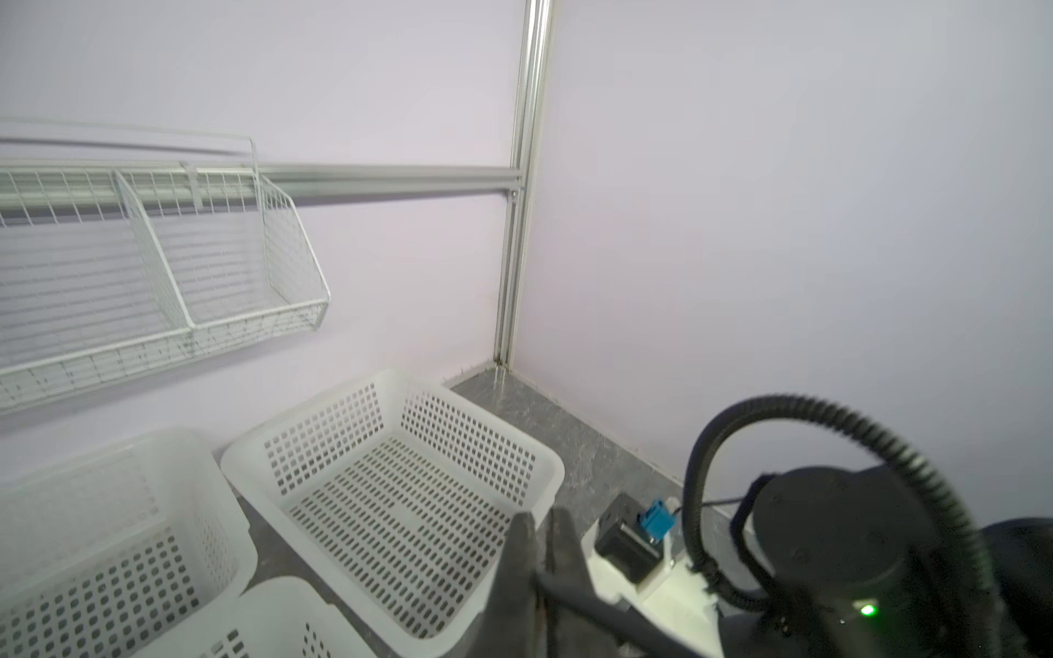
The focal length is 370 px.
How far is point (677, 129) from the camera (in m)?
0.557
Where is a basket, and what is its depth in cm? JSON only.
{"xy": [389, 478], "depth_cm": 54.8}
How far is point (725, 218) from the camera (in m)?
0.547
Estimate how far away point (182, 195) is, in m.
0.363
